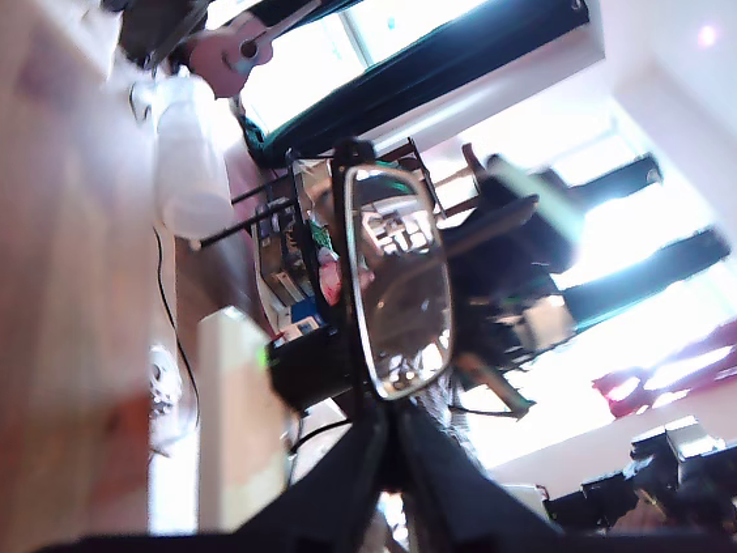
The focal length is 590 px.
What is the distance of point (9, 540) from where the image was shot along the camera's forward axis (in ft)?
0.76

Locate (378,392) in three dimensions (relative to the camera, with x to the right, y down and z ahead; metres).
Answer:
(0.002, 0.025, 0.127)

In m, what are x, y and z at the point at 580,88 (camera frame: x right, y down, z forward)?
(1.351, -1.196, 3.799)

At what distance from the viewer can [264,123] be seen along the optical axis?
3923 millimetres

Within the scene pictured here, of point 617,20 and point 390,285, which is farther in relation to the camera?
point 617,20

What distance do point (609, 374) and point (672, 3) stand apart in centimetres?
200.4

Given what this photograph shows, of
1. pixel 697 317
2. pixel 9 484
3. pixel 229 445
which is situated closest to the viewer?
pixel 9 484

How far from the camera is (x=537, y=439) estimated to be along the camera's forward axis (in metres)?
3.44

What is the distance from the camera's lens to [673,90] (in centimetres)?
347.5

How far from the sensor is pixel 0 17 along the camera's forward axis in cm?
39.6

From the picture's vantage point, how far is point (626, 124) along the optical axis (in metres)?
3.75

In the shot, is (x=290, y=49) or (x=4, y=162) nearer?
(x=4, y=162)

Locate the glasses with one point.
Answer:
(395, 290)

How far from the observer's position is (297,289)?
231.4cm

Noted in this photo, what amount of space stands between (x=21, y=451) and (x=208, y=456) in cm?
14.9

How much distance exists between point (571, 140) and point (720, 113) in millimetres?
927

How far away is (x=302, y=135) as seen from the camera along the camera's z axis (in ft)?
12.54

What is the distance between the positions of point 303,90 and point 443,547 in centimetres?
399.3
